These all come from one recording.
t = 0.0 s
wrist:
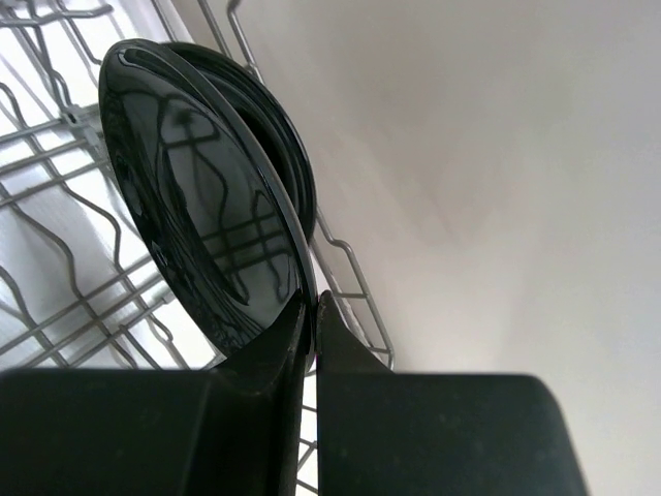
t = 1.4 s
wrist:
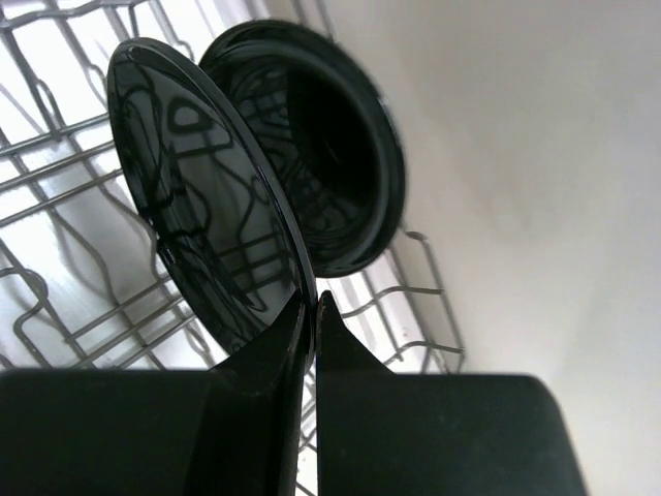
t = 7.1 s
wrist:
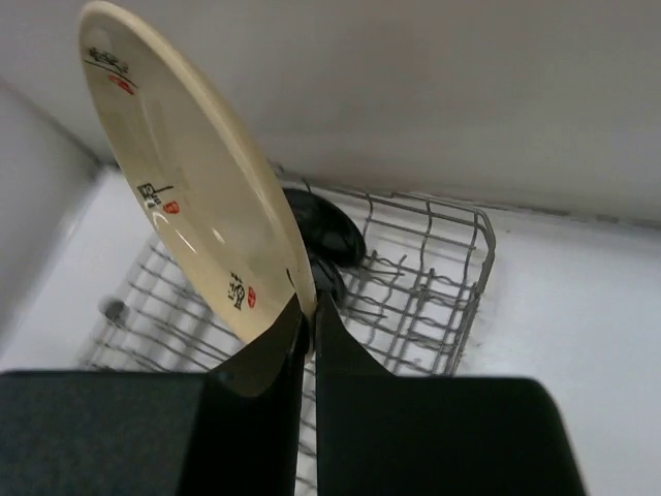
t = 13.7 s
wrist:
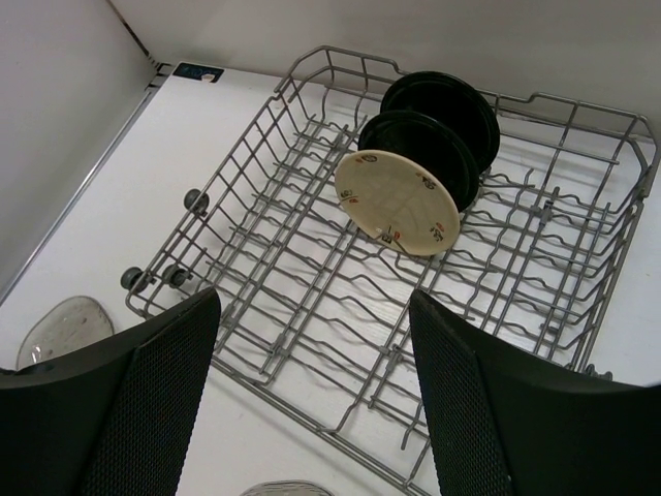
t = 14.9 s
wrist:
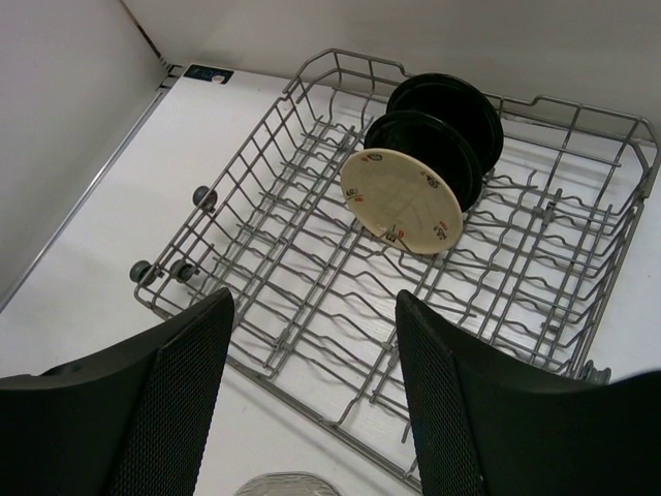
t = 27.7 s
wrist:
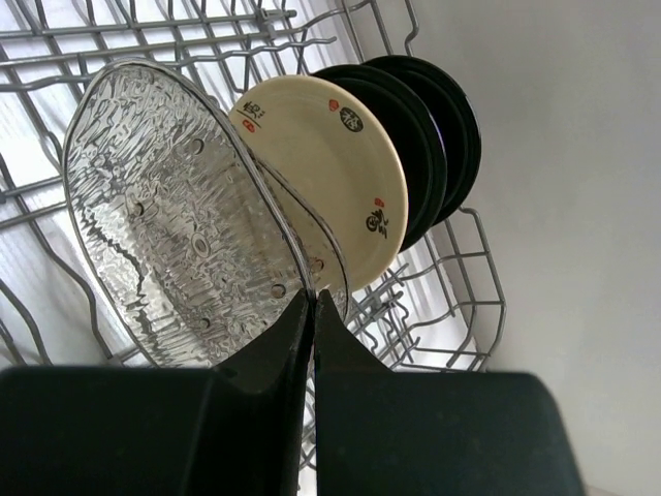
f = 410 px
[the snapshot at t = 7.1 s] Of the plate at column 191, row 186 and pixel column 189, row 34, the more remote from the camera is pixel column 189, row 34.
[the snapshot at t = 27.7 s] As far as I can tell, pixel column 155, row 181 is 167 millimetres from the camera.
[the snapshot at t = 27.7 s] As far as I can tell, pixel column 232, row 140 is 141 millimetres from the camera.
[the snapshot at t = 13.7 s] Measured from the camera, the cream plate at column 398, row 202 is 458 millimetres away.
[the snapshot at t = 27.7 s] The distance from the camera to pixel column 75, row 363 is 243 millimetres.
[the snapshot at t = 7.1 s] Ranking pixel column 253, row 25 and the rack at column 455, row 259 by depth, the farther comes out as the rack at column 455, row 259.
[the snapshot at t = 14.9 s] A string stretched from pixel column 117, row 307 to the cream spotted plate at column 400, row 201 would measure 433 millimetres.
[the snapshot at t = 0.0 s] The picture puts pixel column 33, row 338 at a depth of 234 millimetres.
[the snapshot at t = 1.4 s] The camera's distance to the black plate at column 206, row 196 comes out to 167 millimetres.
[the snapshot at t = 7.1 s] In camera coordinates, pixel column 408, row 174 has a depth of 553 millimetres.
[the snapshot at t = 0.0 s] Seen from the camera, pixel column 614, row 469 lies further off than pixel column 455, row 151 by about 116 millimetres.
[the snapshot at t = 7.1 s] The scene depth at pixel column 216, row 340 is 595 millimetres.
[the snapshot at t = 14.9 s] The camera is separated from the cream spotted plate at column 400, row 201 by 467 millimetres.
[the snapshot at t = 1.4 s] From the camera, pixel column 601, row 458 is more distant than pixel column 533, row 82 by 177 millimetres.
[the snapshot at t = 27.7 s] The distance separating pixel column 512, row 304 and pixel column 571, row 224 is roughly 132 millimetres.
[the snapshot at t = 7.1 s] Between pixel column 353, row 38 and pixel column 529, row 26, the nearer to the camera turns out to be pixel column 529, row 26.
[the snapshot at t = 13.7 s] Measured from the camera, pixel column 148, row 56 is 815 millimetres away.
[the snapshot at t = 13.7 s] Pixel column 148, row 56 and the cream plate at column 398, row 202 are 668 millimetres apart.
